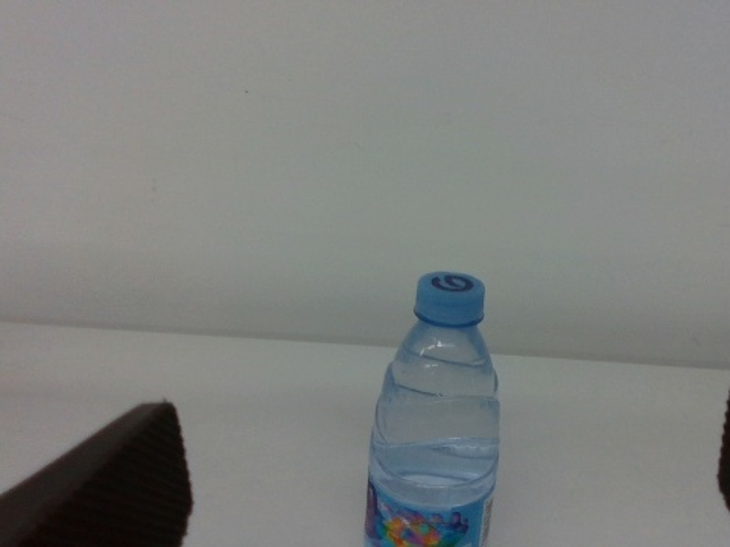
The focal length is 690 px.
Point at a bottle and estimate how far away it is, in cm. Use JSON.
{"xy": [435, 423], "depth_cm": 34.9}
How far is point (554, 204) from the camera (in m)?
0.627
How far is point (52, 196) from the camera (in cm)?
61.9
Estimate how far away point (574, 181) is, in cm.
61.9
